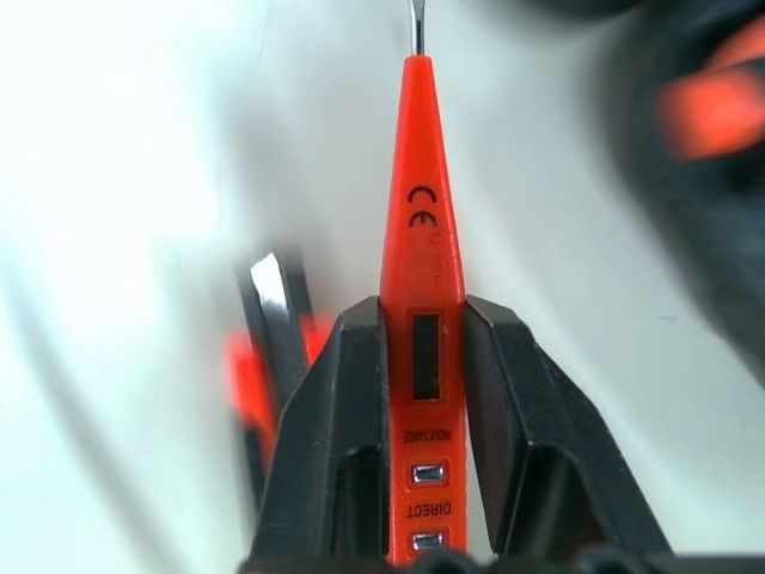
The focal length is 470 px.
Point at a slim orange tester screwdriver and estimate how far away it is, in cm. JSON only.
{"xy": [420, 299], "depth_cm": 8.9}
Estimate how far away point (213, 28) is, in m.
0.15
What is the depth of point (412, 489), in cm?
9.4
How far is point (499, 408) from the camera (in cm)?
6.9
